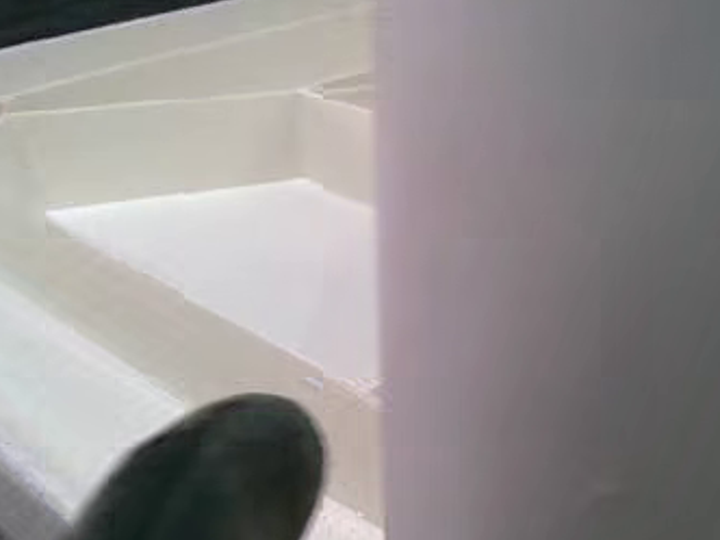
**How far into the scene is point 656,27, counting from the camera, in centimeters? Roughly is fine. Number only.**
4

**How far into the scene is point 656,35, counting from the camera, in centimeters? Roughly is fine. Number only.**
4

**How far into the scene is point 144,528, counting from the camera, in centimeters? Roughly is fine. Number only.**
7

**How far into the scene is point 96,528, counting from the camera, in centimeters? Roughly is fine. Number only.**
7

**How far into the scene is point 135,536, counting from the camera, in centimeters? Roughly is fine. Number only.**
7

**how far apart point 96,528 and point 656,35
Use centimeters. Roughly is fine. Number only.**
5

